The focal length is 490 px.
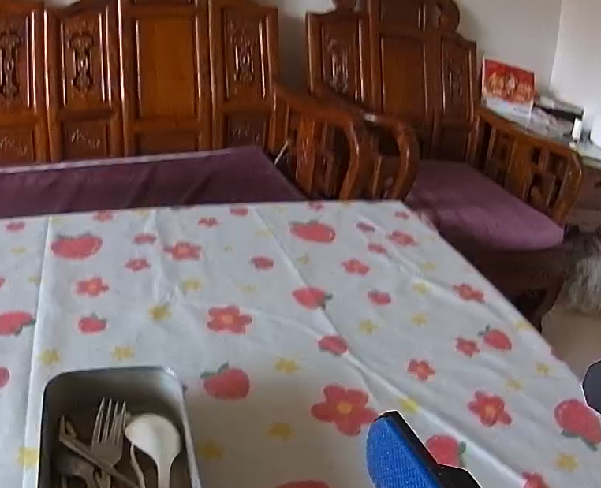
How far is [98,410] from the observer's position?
0.412 m

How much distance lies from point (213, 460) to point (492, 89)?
1.806 meters

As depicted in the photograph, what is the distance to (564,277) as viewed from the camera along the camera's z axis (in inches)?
56.22

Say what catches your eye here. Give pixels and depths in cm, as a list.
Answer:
- strawberry-print tablecloth (254,300): 62.3 cm
- fork (108,434): 37.0 cm
- white spoon (155,442): 37.2 cm

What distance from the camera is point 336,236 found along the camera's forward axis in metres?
0.820

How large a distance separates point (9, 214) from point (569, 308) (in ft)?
6.455

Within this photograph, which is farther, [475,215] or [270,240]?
[475,215]

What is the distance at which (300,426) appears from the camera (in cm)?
45.4

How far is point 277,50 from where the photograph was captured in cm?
144.3

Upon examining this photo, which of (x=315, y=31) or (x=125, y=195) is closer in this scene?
(x=125, y=195)

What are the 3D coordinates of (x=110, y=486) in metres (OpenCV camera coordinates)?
(-0.144, 0.195, 0.331)

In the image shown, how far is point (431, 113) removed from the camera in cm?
169.1

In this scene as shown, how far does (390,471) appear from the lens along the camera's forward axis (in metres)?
0.106

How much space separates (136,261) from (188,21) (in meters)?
0.962

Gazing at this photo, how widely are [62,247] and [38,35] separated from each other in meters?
0.884

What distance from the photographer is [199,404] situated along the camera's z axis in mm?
455

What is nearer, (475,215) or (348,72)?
(475,215)

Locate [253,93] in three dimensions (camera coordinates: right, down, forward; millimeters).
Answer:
(-129, -467, 1455)
